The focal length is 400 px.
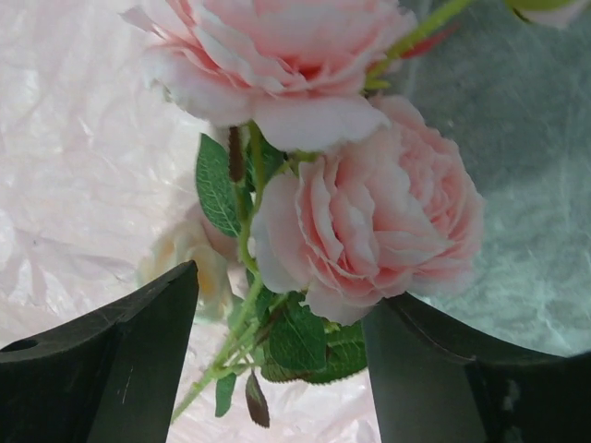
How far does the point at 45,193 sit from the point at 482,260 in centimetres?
22.3

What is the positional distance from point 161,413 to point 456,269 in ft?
0.304

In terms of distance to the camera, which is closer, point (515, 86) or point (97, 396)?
point (97, 396)

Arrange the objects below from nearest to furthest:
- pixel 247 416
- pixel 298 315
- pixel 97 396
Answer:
pixel 97 396
pixel 298 315
pixel 247 416

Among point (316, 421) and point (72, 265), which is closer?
point (72, 265)

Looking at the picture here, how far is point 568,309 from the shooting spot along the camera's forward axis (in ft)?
0.535

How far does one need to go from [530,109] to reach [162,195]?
15.4 cm

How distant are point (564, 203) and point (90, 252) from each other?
0.238 metres

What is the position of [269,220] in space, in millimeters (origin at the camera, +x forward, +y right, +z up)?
(108, -7, 0)

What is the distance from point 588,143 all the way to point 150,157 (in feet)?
0.545

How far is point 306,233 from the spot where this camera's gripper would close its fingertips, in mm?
48

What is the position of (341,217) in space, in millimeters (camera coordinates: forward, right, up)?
(104, 12, 1)

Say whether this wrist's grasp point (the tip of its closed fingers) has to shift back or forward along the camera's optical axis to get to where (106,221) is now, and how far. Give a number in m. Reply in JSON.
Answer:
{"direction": "forward", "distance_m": 0.068}

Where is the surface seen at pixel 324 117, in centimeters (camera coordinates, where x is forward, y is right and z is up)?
(8.9, 0.6, 2.3)

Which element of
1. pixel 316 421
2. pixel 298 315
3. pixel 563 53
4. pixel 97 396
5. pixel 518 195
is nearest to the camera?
pixel 97 396

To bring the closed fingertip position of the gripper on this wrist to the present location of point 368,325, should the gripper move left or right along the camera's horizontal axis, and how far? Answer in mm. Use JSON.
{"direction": "right", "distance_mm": 30}

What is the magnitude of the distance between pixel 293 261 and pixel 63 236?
0.619ft

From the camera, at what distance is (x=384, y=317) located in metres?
0.105

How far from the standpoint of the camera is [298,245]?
0.109 metres

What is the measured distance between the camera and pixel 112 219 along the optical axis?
21.4 cm

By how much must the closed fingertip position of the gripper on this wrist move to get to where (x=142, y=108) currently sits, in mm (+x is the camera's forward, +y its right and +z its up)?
(14, -55, 64)

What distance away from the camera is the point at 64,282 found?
0.261 meters

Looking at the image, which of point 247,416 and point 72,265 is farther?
point 247,416

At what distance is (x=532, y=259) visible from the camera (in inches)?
6.08

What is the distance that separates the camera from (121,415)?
84 millimetres

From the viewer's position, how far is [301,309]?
0.528 feet

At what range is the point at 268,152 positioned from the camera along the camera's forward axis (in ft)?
0.391
